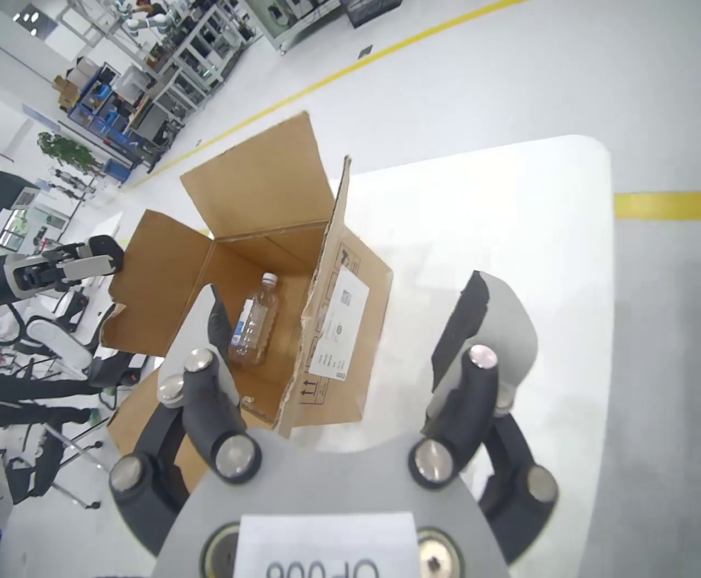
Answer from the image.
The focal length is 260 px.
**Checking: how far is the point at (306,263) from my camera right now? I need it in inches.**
Around 18.9 in.

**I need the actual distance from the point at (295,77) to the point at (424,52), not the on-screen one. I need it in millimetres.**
approx 1501 mm

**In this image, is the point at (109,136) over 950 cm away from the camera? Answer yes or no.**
no

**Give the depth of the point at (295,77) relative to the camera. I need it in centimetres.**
Roughly 259.2 cm.

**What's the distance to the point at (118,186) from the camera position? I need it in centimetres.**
It's roughly 565.0 cm from the lens.

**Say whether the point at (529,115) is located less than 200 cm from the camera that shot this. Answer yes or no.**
yes

